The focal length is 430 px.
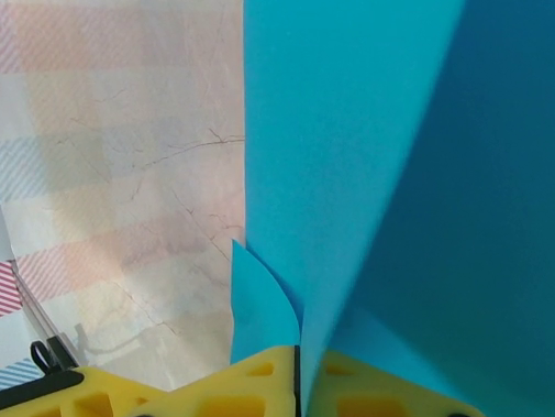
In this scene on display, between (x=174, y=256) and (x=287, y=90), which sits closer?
(x=287, y=90)

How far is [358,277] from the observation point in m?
0.102

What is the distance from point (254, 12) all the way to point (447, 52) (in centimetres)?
5.6

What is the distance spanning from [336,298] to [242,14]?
0.258ft

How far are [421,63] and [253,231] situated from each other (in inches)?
2.94

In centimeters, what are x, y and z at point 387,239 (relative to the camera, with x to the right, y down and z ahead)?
(2.4, 0.7, 9.3)

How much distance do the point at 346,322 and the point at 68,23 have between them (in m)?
0.200

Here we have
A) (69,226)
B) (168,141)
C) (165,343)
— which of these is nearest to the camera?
(168,141)

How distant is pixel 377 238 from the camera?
0.095 meters

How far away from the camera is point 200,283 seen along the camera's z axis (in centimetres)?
17.5

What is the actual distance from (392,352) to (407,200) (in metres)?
0.037

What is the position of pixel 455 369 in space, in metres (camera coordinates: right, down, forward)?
(0.037, 0.033, 0.088)

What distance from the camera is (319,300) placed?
0.116 metres

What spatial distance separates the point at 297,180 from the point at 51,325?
1.635ft

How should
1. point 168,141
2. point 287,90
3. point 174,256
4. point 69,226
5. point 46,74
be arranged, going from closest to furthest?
1. point 287,90
2. point 168,141
3. point 174,256
4. point 46,74
5. point 69,226

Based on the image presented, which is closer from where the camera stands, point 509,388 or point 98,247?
point 509,388

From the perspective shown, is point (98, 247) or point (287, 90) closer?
point (287, 90)

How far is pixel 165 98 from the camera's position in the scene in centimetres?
15.9

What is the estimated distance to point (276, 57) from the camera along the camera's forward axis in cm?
10.8

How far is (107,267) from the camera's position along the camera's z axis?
0.889 feet

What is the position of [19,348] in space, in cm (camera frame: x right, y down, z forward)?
(-40.7, 22.0, 69.2)

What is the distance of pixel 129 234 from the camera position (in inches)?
8.88

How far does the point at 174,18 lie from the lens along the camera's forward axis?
0.460 ft
